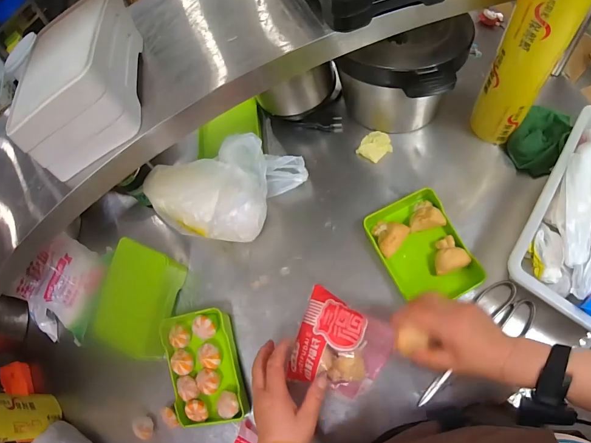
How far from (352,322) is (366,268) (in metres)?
0.10

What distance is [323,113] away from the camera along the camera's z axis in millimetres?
662

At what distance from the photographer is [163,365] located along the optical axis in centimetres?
54.2

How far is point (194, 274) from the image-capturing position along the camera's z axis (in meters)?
0.61

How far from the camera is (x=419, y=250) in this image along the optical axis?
52.7 centimetres

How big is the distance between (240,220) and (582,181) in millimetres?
491

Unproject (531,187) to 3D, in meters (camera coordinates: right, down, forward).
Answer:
(0.396, -0.063, 0.544)

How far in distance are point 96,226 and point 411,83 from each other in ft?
2.32

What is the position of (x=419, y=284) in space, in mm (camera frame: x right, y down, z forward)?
(173, 89, 500)

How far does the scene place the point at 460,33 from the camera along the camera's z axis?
1.478 ft

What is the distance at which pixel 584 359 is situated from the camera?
27.5cm

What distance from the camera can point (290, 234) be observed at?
59.0 centimetres

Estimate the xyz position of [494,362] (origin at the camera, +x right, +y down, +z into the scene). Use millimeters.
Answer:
(200, 151, 330)

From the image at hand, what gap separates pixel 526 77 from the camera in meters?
0.41

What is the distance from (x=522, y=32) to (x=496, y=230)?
312 mm

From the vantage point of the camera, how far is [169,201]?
1.795 ft
